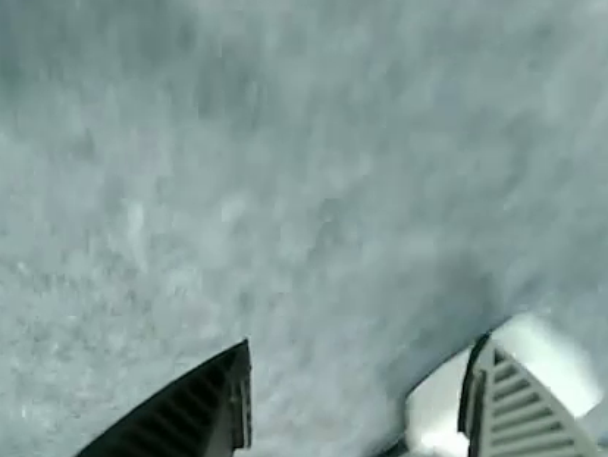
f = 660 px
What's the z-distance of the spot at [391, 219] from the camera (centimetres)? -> approximately 18.1 cm
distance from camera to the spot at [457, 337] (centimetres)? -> approximately 20.1 cm
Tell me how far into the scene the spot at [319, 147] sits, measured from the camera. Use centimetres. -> approximately 17.2 cm
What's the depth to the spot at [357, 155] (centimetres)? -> approximately 17.2 cm
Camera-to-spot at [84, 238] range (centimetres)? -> approximately 18.4 cm
